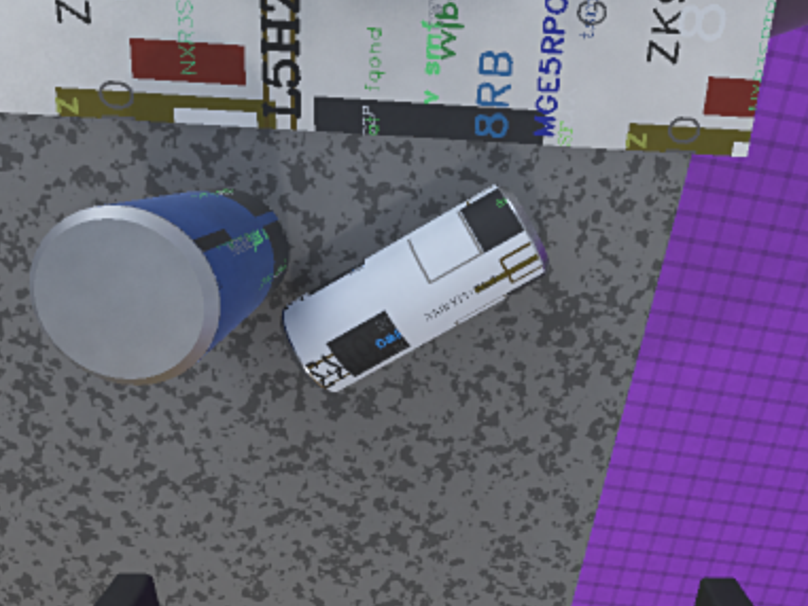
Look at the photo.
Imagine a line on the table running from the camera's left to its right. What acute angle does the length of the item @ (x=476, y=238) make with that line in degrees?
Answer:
31
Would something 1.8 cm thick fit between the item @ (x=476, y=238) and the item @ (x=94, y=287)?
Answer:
No
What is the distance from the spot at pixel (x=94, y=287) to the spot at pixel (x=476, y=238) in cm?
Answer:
15.6
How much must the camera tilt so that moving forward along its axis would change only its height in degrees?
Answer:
14
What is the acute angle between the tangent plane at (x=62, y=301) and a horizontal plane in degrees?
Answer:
0
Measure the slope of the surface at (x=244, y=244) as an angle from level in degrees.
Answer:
90
